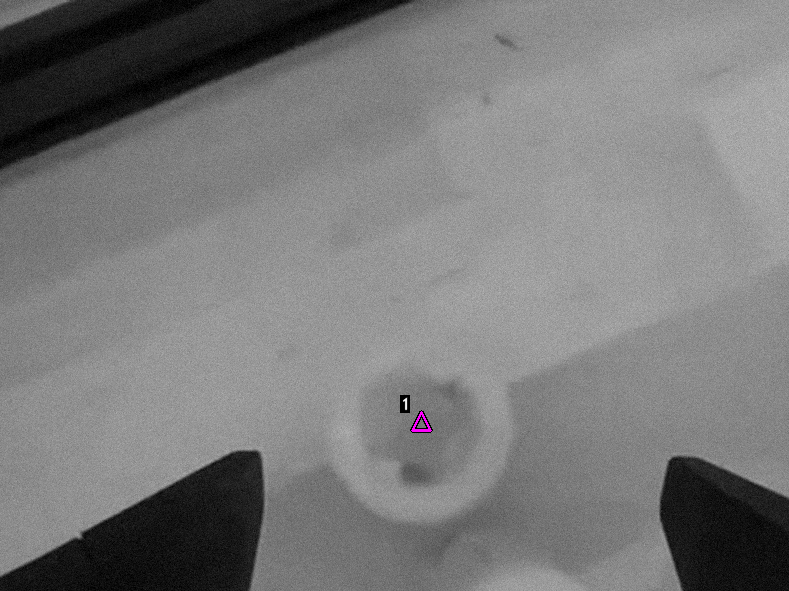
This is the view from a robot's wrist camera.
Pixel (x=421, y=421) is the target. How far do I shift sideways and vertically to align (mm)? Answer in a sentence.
Shift it 7 mm to the left and 7 mm up.
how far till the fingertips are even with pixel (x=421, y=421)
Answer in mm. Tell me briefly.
10 mm more.
